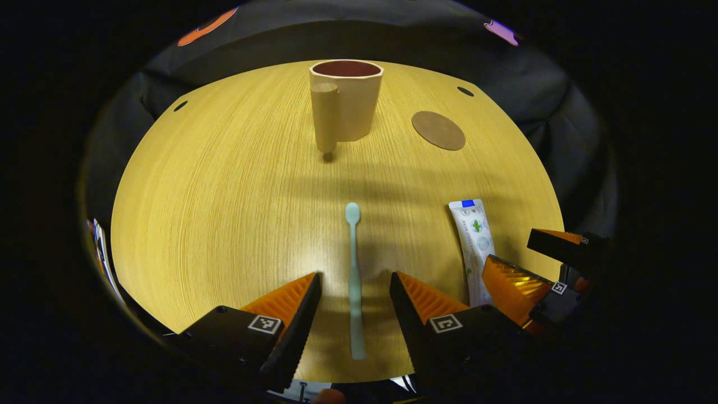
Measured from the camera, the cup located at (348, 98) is 0.138m away.
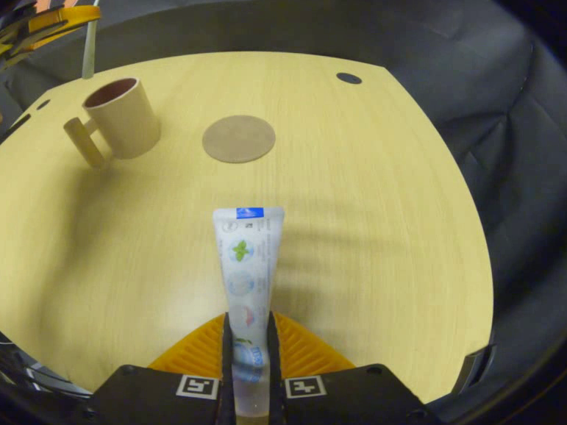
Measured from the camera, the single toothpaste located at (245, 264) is 0.118m away.
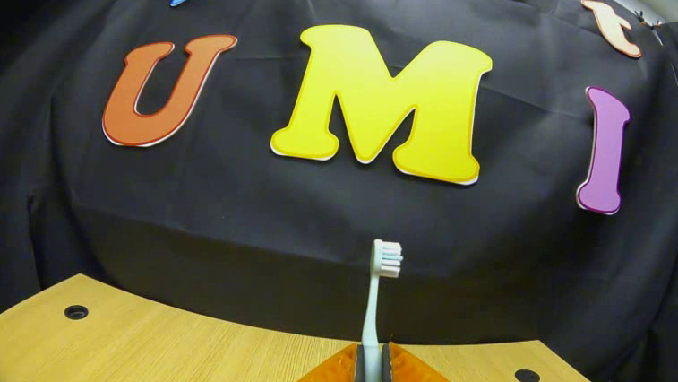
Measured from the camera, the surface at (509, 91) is 0.517m away.
